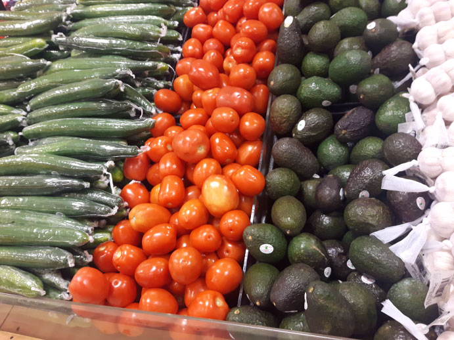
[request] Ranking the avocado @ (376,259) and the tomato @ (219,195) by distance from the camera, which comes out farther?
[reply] The tomato.
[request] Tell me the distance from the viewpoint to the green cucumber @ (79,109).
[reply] 35.2 inches.
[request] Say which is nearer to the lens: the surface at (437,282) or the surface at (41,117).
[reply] The surface at (437,282).
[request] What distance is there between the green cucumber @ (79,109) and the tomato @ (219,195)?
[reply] 15.6 inches.
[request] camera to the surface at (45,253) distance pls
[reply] 28.9 inches.
